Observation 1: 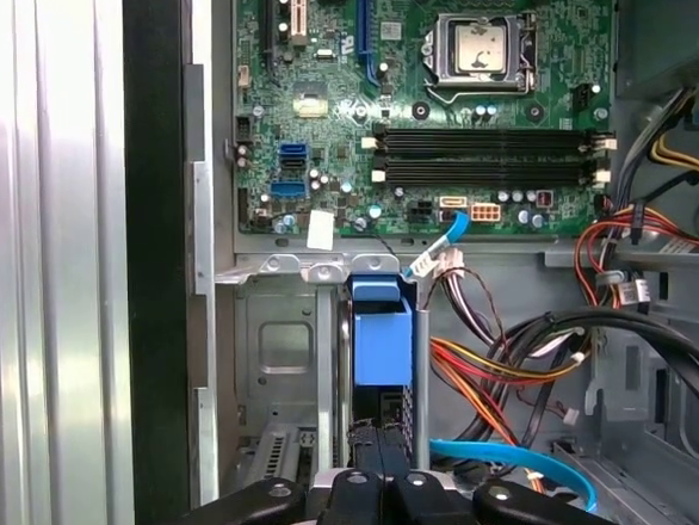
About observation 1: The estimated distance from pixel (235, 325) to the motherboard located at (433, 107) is 196 mm.
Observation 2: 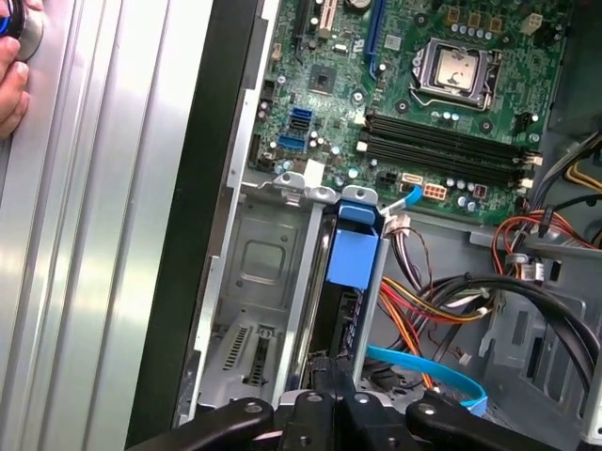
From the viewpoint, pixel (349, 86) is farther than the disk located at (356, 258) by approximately 135 mm.
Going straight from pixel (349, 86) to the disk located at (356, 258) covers 192 mm.
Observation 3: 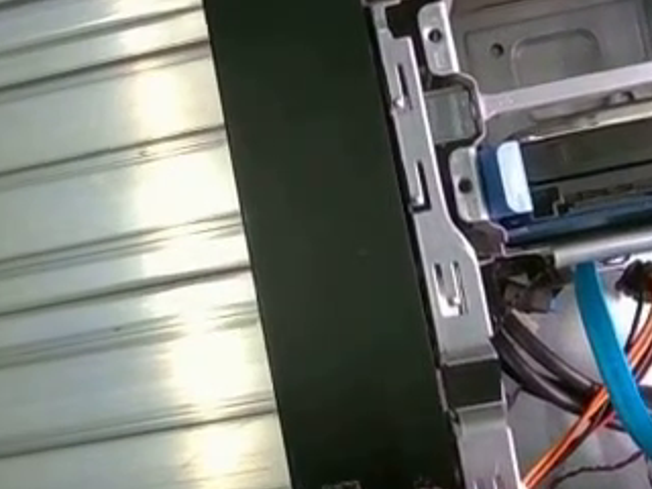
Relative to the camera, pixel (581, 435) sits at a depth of 265 mm.
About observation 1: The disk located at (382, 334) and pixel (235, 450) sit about 177 mm from each other.
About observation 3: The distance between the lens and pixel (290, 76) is 176 mm.
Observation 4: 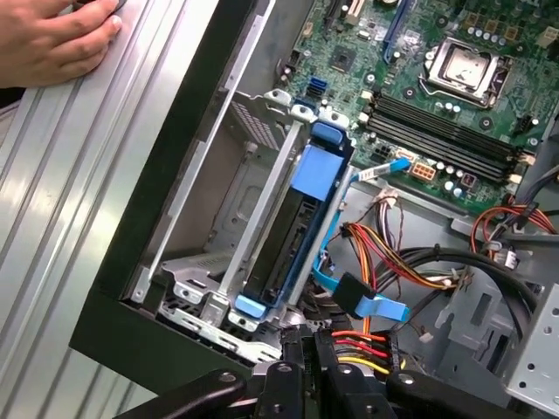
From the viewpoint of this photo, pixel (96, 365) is 370 mm away.
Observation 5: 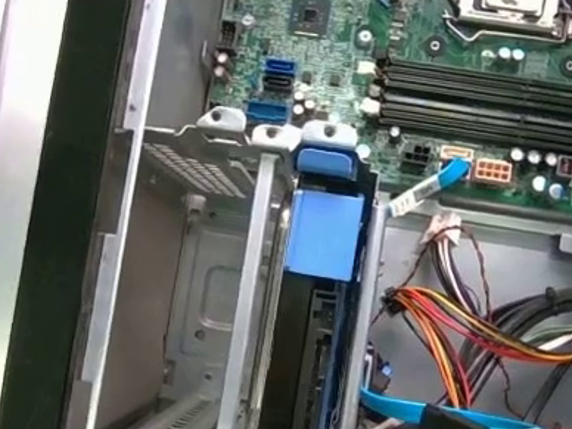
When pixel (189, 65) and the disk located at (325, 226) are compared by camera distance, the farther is pixel (189, 65).
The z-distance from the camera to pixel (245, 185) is 279 mm.
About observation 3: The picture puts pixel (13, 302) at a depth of 363 mm.
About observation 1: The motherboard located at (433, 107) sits 309 mm from the camera.
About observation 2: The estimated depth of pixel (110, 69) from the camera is 328 mm.
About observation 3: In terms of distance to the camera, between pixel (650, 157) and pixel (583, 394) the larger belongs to pixel (583, 394).
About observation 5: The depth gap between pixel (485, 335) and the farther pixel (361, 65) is 63 mm.
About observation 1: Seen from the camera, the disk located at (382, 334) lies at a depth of 171 mm.
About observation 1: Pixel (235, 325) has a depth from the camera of 323 mm.
